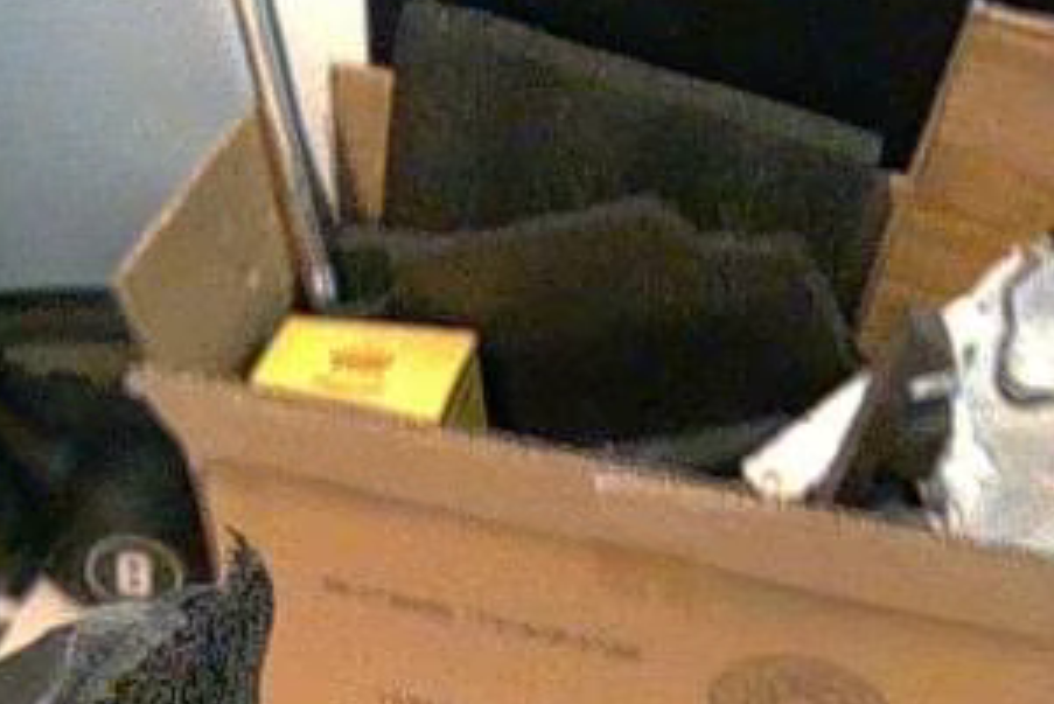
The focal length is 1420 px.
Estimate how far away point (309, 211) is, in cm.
68.7
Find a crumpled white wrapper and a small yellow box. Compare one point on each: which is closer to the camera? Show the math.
Crumpled white wrapper: pixel (1027, 411), depth ~ 56.4 cm
Small yellow box: pixel (365, 366), depth ~ 63.8 cm
Depths: 56.4 < 63.8
Closer to the camera: crumpled white wrapper
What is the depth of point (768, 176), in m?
0.637
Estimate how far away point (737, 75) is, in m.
0.643
